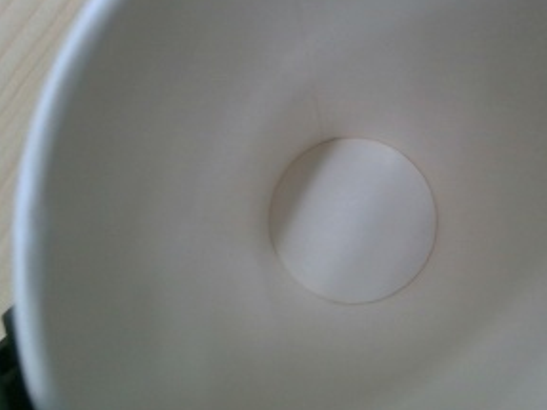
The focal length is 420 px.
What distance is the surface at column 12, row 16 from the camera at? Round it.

7 inches

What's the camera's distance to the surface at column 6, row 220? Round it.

7 inches

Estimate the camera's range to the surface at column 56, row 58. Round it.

7 inches

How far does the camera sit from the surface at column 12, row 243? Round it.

7 inches

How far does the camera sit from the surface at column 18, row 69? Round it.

7 inches

